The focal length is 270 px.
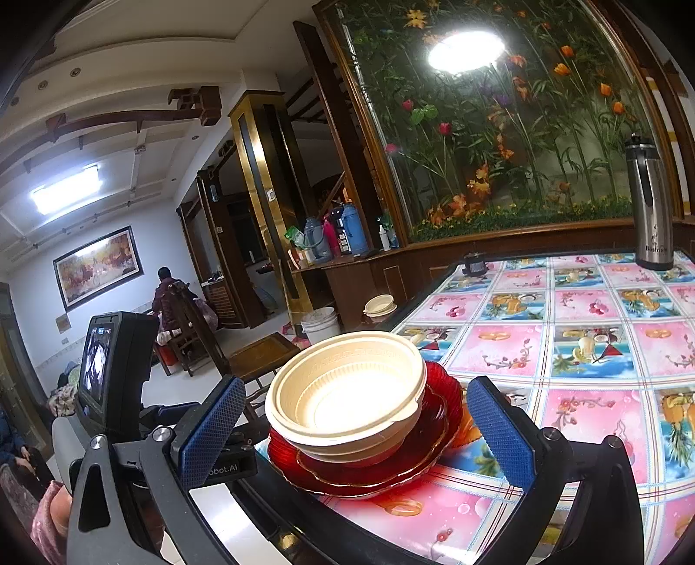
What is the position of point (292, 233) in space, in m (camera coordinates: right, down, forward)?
(-0.505, -0.536, 2.108)

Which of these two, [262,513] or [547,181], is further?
[547,181]

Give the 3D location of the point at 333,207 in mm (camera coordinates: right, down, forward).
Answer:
(-175, -774, 2157)

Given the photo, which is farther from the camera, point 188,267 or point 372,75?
point 188,267

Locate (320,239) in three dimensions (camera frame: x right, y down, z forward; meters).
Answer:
(-0.256, -0.449, 1.982)

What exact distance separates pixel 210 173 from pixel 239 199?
90.6cm

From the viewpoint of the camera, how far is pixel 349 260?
175.5 cm

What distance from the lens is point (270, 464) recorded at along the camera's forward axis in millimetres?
250

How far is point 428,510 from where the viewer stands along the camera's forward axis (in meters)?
0.157

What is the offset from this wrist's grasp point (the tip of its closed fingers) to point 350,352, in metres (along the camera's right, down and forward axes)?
(-0.005, 0.022, 0.157)

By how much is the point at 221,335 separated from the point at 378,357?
13.669 ft

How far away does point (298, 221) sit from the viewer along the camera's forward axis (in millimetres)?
2278

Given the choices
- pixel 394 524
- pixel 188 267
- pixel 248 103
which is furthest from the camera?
pixel 188 267

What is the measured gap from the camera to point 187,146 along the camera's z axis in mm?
2764

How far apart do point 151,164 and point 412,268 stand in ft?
13.076

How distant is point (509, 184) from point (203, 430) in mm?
1541

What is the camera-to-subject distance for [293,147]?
7.243ft

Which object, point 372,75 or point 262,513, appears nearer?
point 262,513

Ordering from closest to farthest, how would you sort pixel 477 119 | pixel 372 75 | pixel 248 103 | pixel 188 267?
pixel 477 119, pixel 372 75, pixel 248 103, pixel 188 267

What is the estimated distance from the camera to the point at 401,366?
0.244 meters

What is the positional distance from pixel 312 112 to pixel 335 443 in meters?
4.433

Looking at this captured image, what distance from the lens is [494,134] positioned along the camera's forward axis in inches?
42.04

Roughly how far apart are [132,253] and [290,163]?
3.602 metres

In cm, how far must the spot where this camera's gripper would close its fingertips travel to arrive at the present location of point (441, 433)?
13.6

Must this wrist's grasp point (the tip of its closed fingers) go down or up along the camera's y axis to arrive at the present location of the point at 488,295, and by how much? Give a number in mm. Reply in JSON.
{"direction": "up", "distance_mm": 44}

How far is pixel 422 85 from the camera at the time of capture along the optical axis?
3.803 ft

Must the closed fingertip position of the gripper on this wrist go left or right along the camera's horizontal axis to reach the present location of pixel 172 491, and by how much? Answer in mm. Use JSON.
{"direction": "left", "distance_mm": 47}
